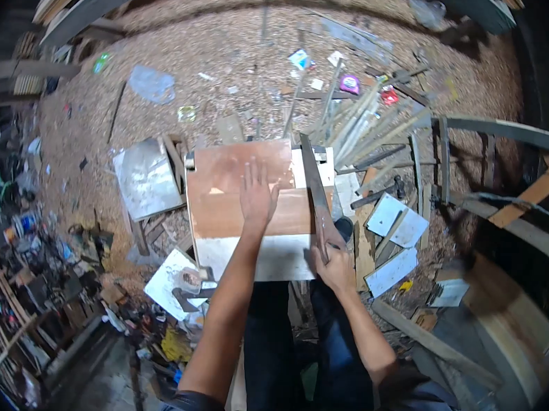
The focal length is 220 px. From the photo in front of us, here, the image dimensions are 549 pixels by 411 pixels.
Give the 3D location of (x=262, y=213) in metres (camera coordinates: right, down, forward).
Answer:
(-0.026, 0.018, 0.466)

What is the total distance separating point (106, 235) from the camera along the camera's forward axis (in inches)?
40.40

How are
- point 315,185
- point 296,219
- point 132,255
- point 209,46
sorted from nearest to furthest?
1. point 315,185
2. point 296,219
3. point 209,46
4. point 132,255

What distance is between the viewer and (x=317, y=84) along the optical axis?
78.4cm

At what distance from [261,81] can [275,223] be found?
61.3 centimetres

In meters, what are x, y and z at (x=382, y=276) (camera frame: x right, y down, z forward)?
(0.556, 0.364, 0.963)

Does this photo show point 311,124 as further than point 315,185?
Yes

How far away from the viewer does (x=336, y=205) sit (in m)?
0.917

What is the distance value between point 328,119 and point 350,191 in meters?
0.322

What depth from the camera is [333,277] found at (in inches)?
17.29

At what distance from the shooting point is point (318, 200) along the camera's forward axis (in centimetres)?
50.1

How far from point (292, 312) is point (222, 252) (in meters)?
0.767

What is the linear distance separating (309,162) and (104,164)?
4.174 feet

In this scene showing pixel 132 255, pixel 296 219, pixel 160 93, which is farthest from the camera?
pixel 132 255

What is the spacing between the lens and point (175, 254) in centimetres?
71.8

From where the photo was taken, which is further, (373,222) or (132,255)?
(132,255)

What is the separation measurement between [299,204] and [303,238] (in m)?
0.098

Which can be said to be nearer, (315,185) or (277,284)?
(315,185)

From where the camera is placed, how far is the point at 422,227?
3.025 ft

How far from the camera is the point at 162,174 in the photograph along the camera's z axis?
0.769 meters

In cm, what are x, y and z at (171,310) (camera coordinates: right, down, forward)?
(-45.4, 46.5, 78.5)

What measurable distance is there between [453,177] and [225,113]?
1181 mm

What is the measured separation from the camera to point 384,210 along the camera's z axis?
2.836ft
